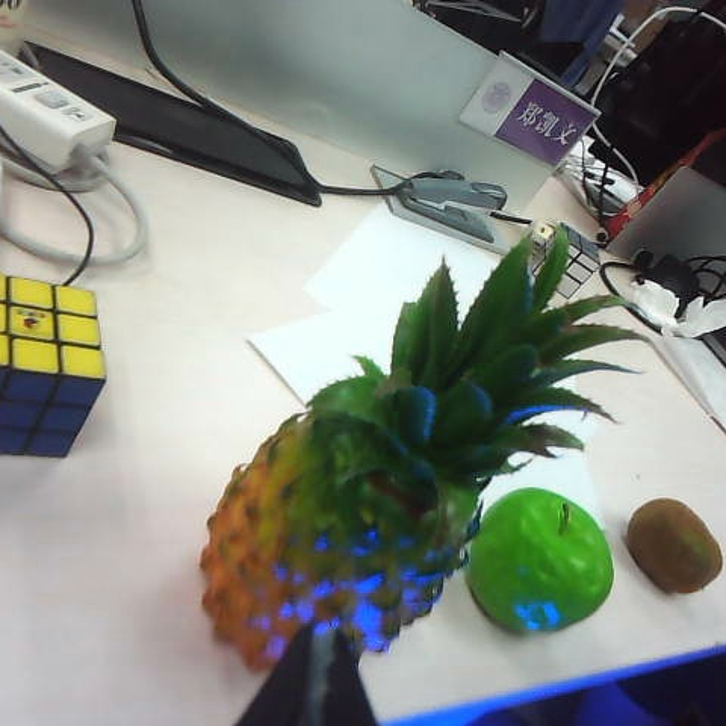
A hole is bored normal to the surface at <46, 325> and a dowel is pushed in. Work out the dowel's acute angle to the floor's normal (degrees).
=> 6
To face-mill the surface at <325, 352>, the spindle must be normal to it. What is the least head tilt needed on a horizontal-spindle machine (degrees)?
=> 89
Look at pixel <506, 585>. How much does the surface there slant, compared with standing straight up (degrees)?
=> 2
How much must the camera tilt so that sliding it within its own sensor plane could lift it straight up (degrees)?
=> 34
